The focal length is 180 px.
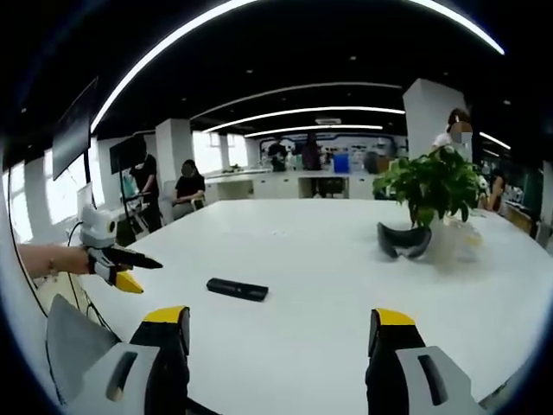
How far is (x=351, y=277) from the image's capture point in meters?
0.40

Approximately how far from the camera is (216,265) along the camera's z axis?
0.50m

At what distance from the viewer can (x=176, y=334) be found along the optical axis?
68 mm

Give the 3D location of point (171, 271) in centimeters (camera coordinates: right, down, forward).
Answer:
(-32.4, 15.4, 47.7)

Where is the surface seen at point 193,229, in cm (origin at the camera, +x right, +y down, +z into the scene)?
(-39.8, 4.2, 80.7)

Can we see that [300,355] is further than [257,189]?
No

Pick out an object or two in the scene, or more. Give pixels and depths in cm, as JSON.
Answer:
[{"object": "remote", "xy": [237, 289], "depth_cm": 37.9}, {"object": "plant", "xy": [429, 186], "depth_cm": 35.3}]

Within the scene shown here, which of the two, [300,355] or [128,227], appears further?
[128,227]

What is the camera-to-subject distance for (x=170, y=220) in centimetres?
190.8

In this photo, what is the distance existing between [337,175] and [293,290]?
2.50 meters

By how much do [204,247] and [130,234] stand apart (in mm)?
1778

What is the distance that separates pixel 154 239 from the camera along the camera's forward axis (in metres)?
0.73

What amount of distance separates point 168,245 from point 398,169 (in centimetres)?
91.0

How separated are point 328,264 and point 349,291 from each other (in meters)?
0.12

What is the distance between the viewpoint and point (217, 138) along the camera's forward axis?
469.6 centimetres

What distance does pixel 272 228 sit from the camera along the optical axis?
0.74 m

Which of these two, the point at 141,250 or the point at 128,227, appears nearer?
the point at 141,250

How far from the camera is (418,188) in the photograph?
1.270ft
